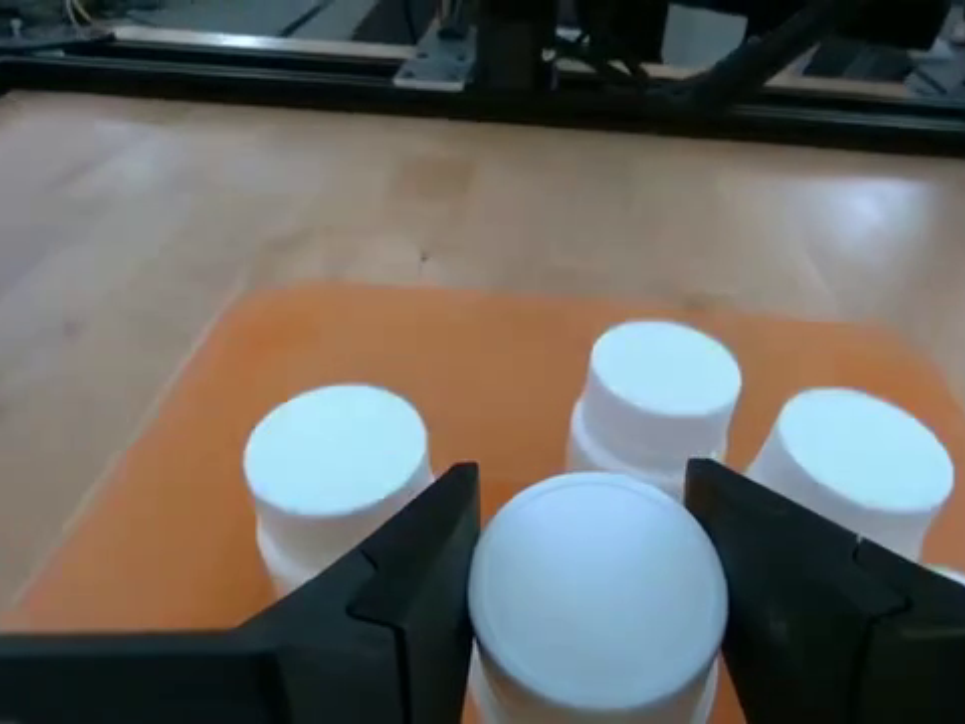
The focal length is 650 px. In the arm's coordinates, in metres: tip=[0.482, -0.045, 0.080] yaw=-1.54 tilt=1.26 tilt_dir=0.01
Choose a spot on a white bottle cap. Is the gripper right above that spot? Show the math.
White bottle cap: at (596, 582)
Going straight down, the gripper lands at: (537, 708)
Gap right in the image ≈ -0.001 m
Gap up in the image ≈ -0.026 m (as if seen from straight overhead; perspective puts the point's pixel above the landing spot)
Image right, in the arm's axes = (cos(yaw), sin(yaw)) = (cos(-1.54), sin(-1.54)) = (0.031, -1.000)
Image up, in the arm's axes = (-sin(yaw), cos(yaw)) = (1.000, 0.031)
Move = gap right · image right + gap up · image up = -0.001 · (0.031, -1.000) + (-0.026) · (1.000, 0.031) = (-0.026, 0.000) m
Target = tip + move = (0.482, -0.045) + (-0.026, 0.000) = (0.456, -0.045) m
Length of the move = √((-0.026)² + 0.000²) = 0.026 m
Lined up (within 0.02 m)? 0.026 ≥ 0.02, so no
